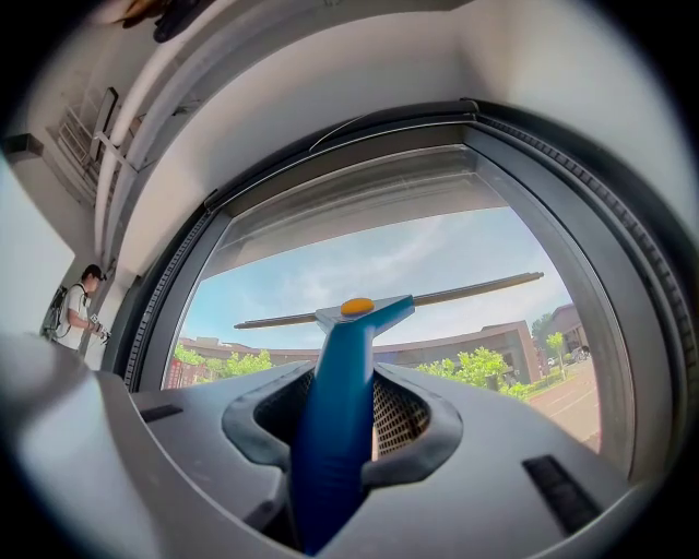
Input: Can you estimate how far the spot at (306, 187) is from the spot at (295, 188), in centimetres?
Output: 3 centimetres
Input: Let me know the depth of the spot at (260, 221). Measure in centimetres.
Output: 52 centimetres
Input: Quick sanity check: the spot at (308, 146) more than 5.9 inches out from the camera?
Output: Yep
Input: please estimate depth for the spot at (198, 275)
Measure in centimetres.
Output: 38 centimetres
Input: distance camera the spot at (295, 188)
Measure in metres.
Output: 0.45 metres
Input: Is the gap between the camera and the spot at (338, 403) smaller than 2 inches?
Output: Nope
